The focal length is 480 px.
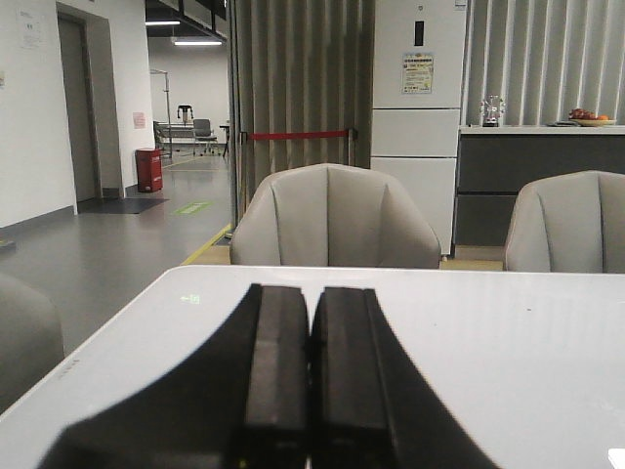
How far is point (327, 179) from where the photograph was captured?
1241 millimetres

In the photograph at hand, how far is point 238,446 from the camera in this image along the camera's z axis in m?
0.067

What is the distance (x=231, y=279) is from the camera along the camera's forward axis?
2.859ft

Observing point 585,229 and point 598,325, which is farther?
point 585,229

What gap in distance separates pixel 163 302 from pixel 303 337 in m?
0.726

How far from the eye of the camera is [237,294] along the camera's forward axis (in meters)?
0.803

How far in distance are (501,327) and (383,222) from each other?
20.72 inches

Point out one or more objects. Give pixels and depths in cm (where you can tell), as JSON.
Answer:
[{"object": "tall white cabinet", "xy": [417, 118]}, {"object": "red bin", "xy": [149, 169]}, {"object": "chair", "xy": [336, 217], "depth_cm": 122.0}]

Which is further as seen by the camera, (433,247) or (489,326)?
(433,247)

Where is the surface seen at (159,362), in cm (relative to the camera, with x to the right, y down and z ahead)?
(-18.6, 18.2, 58.5)

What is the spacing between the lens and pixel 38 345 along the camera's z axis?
2.408ft

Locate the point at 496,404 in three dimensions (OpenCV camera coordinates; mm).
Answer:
(189, 198, 499)

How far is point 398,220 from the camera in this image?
1.152 meters

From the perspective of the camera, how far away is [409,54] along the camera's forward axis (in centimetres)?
313.2

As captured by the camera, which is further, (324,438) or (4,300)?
(4,300)

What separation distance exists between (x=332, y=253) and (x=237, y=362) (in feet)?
3.730

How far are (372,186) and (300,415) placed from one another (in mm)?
1148

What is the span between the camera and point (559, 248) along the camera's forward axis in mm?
1061
